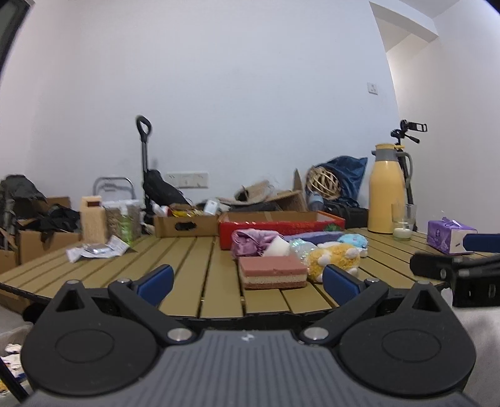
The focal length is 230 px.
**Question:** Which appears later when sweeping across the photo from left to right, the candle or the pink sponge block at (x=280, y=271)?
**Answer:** the candle

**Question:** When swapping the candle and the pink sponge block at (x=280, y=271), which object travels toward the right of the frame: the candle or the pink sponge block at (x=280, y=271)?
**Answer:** the pink sponge block

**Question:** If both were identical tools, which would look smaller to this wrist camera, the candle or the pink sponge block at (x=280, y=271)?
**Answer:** the candle

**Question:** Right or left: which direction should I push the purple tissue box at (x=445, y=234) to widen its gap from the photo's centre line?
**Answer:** right

